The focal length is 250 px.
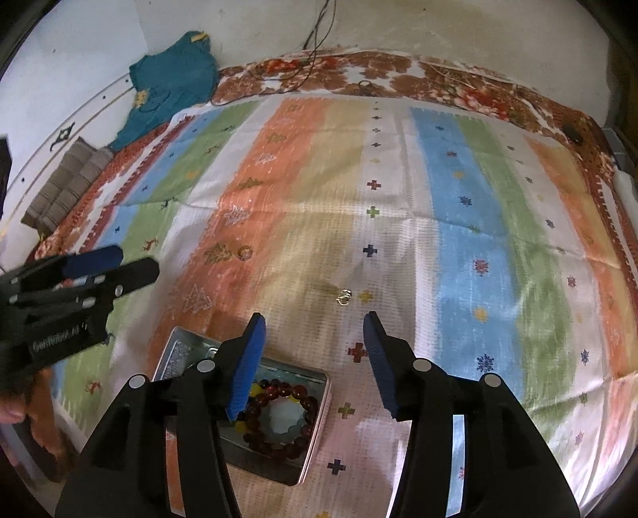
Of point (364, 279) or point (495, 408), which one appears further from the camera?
point (364, 279)

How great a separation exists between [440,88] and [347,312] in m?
0.708

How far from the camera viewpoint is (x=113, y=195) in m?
0.433

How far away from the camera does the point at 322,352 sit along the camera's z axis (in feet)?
0.742

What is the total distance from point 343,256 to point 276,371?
5.70 inches

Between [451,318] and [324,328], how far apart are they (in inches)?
5.30

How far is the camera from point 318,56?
65.4 cm

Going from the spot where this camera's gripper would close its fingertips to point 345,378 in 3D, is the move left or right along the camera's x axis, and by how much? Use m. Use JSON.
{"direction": "right", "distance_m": 0.024}

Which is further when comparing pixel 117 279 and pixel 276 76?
pixel 276 76

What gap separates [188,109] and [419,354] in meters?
0.879

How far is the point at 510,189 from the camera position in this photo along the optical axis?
318mm

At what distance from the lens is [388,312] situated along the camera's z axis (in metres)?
0.235

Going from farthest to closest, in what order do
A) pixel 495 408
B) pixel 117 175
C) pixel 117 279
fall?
pixel 117 175 → pixel 117 279 → pixel 495 408

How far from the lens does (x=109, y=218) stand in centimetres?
38.2

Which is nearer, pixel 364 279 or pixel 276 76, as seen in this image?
pixel 364 279

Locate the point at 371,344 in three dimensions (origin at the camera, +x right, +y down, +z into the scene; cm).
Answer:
(2.4, 3.8, 10.6)

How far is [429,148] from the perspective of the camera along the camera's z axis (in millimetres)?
377

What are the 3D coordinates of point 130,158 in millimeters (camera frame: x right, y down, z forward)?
(-561, -306, 524)

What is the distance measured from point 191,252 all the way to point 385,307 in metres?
0.257

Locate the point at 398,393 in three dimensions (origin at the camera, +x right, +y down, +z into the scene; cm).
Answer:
(2.6, 4.4, 6.9)

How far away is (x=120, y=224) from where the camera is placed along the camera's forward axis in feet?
1.189

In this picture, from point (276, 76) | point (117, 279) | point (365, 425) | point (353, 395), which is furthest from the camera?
point (276, 76)

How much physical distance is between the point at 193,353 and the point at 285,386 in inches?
3.76

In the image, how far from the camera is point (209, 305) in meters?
0.260

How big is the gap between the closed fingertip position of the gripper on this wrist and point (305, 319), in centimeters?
12.0

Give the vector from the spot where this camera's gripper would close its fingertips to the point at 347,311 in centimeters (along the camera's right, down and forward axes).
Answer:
(2.8, 1.5, 11.5)

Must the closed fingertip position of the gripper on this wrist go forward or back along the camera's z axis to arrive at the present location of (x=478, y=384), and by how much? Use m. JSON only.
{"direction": "back", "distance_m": 0.063}
